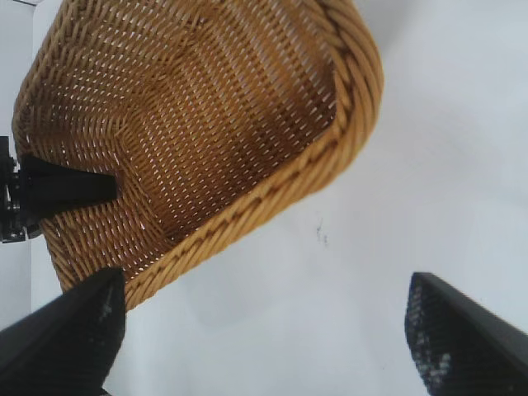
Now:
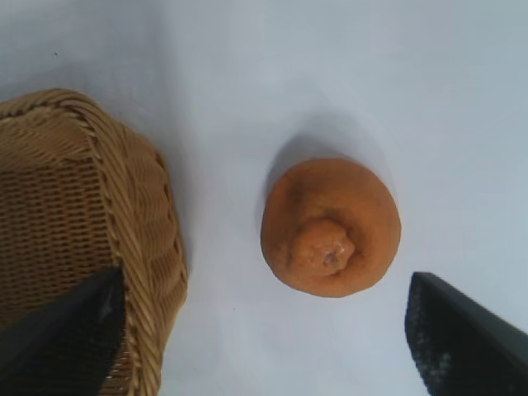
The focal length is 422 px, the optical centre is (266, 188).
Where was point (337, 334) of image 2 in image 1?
out of view
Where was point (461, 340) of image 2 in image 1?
on the gripper
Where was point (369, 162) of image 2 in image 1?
out of view
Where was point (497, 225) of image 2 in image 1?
out of view
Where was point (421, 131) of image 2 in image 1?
out of view
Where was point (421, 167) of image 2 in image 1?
out of view
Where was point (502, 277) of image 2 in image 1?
out of view
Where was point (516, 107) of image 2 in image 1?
out of view
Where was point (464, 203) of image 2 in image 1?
out of view
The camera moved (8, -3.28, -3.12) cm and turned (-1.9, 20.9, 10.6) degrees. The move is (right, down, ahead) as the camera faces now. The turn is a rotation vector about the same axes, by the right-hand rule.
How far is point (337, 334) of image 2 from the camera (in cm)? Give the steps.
Match in image 1: out of view, so can't triangulate
Depth by eye ≈ 28.5 cm
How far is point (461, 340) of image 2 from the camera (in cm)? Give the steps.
Match in image 1: it moves with the camera, so can't triangulate
Depth by eye ≈ 9.3 cm
